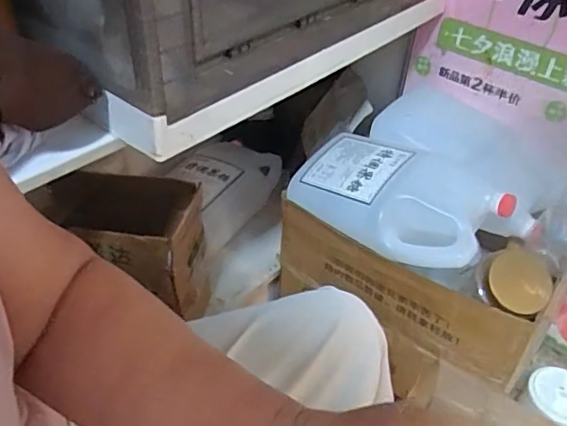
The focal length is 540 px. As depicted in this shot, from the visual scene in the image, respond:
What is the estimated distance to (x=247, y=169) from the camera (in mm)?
1172

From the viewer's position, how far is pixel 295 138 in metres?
1.251

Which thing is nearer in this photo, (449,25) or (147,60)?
(147,60)

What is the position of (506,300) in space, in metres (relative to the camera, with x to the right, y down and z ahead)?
(0.310, 0.122, 0.754)

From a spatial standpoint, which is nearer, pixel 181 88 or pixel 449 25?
pixel 181 88

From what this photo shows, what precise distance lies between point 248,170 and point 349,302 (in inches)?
24.81

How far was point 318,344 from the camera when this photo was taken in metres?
0.544

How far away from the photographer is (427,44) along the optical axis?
103.3 cm

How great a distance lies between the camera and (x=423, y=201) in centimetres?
80.1

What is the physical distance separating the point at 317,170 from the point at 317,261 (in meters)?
0.161

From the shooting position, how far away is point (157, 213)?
2.946ft

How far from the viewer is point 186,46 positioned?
55.6cm

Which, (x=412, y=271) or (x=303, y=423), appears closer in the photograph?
(x=303, y=423)

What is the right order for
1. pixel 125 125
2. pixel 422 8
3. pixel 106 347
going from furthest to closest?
pixel 422 8, pixel 125 125, pixel 106 347

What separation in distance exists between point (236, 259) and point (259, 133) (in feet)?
1.076

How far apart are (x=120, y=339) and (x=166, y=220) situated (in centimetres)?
59.9

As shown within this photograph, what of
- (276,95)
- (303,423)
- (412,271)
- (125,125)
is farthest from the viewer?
(412,271)

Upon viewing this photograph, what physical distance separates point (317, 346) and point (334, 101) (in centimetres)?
73.7

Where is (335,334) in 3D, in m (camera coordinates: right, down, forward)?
(0.052, 0.123, 0.545)

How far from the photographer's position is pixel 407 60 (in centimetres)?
108.0

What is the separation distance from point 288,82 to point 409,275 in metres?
0.340

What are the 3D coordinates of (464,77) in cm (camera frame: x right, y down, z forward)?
(34.0, -25.4, 101.6)

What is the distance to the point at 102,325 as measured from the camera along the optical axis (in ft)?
1.053
